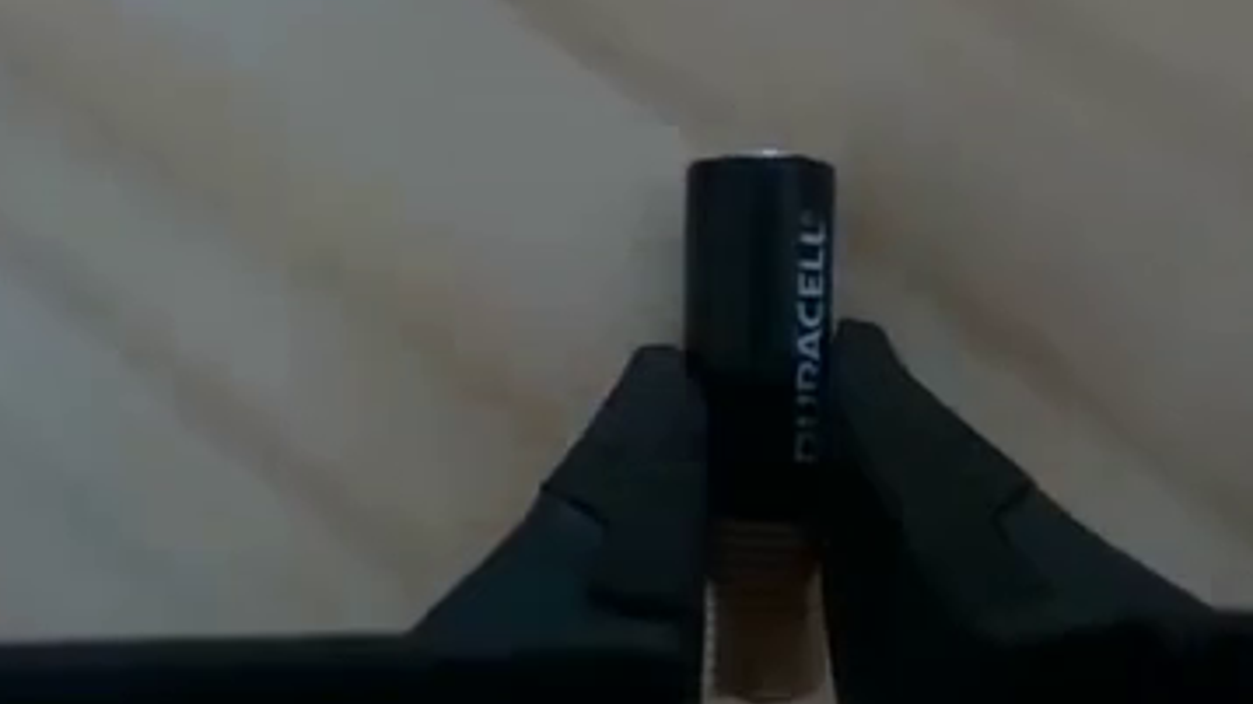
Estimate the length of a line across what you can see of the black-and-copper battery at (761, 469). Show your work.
Physical size ≈ 4.5 cm
Endpoints: (761, 155), (761, 702)
Apparent size = 702 − 155 = 547 px
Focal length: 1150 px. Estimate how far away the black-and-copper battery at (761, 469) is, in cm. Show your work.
Distance = focal length × physical size ÷ apparent size = 1150 × 4.5 ÷ 547 = 9.5 cm
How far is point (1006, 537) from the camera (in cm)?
6.8
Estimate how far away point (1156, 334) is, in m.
0.10
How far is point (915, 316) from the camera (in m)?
0.11
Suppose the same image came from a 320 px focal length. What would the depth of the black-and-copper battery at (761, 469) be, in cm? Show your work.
Distance = focal length × physical size ÷ apparent size = 320 × 4.5 ÷ 547 = 2.6 cm
